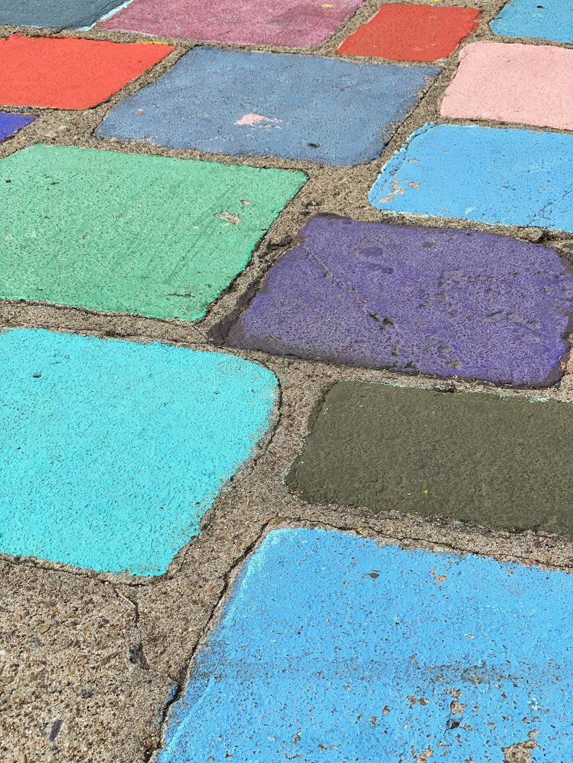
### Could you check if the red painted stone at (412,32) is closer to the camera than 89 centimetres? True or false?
false

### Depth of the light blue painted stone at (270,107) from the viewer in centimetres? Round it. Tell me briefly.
190 centimetres from the camera.

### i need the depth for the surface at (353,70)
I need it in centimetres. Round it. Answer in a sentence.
It's roughly 200 centimetres from the lens.

